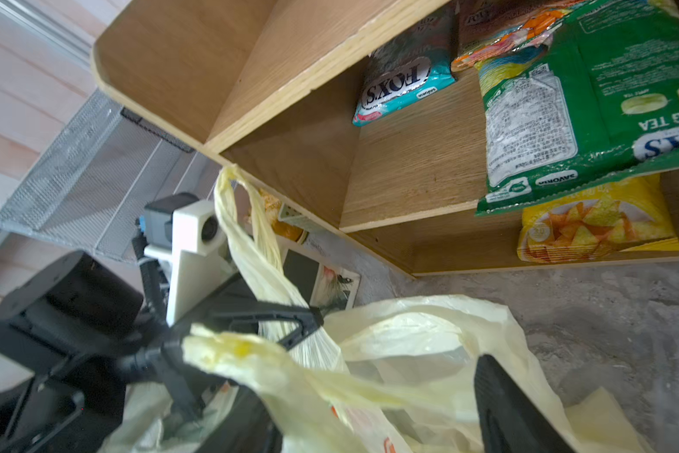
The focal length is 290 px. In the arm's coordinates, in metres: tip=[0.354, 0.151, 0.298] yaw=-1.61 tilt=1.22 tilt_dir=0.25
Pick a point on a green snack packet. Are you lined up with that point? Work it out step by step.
Green snack packet: at (595, 103)
Spot straight below the gripper: (562, 416)
Error right in the picture: about 0.104 m
Error up in the picture: about 0.127 m
Picture right, in the arm's axes = (cos(yaw), sin(yaw)) = (cos(-1.61), sin(-1.61)) = (-0.039, -0.999)
Picture up, in the arm's axes = (-sin(yaw), cos(yaw)) = (0.999, -0.039)
Move = error right * picture right + error up * picture up = 0.104 * (-0.039, -0.999) + 0.127 * (0.999, -0.039) = (0.123, -0.109) m
Target = tip + move = (0.354, 0.151) + (0.123, -0.109) = (0.477, 0.042) m
Length of the move = sqrt(0.123^2 + (-0.109)^2) = 0.164 m
Lined up (within 0.02 m)? 0.164 >= 0.02, so no
